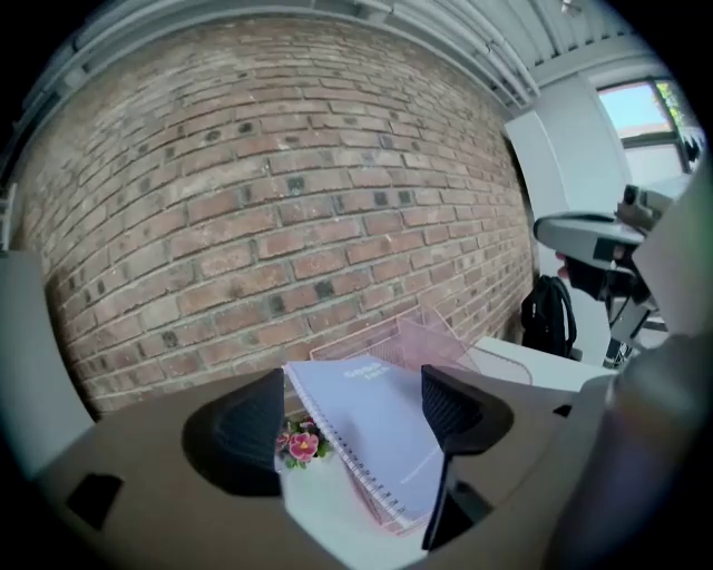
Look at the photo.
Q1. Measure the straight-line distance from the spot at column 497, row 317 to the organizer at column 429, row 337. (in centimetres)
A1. ~62.8 cm

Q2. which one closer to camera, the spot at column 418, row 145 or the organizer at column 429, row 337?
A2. The organizer at column 429, row 337 is closest.

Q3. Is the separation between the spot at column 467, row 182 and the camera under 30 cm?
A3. no

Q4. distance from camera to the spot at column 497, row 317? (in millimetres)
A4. 680 mm.

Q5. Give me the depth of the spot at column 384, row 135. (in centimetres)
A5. It's 38.5 cm away.

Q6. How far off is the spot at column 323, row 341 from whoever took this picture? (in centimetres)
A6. That's 36.8 cm.

